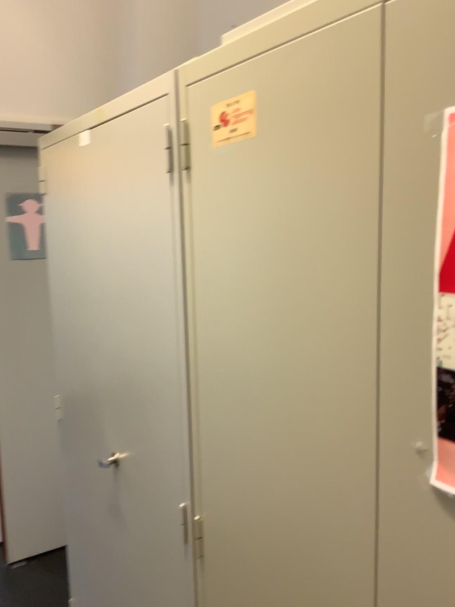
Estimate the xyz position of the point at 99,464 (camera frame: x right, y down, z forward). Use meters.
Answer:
(-0.38, 0.48, 1.68)

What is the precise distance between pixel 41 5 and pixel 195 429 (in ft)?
7.24

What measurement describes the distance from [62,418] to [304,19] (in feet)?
5.51

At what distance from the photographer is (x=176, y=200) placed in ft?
3.63

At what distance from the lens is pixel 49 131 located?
2506 mm

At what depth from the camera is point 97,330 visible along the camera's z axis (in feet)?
5.23

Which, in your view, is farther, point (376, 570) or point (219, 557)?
point (219, 557)

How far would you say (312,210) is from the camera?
0.79 metres

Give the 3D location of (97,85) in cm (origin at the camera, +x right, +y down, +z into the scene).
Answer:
(-62, -104, 268)

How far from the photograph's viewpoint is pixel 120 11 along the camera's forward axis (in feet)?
8.38

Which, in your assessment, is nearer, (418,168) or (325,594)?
(418,168)

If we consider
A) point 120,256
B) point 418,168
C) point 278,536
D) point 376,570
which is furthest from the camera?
point 120,256

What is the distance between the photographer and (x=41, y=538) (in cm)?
277

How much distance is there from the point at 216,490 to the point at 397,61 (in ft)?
2.67

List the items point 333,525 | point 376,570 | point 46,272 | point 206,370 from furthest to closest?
point 46,272 > point 206,370 > point 333,525 > point 376,570

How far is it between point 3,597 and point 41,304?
1.29 metres

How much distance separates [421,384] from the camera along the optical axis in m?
0.66

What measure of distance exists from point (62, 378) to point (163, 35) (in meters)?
1.54

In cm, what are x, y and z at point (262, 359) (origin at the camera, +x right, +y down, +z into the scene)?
(6, 9, 93)

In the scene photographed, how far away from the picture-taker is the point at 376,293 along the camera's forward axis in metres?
0.71

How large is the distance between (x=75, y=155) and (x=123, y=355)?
61 cm

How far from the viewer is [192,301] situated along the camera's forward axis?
110 cm

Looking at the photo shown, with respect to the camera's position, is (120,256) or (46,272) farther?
(46,272)
